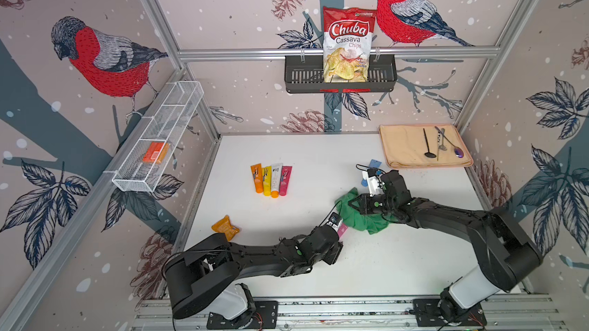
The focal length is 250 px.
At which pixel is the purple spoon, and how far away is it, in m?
(459, 153), 1.139 m
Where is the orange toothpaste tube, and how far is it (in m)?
(257, 169), 1.087 m
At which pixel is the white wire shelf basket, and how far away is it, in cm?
(177, 102), 91.2 cm
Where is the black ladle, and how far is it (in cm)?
(428, 154), 115.1 cm
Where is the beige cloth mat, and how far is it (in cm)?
(406, 145), 117.8 cm
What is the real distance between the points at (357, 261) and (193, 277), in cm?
55.2
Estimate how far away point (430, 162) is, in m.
1.116
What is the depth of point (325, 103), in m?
1.178
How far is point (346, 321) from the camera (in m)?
0.740
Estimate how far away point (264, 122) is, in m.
1.242
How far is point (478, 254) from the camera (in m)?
0.481
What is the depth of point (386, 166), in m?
1.105
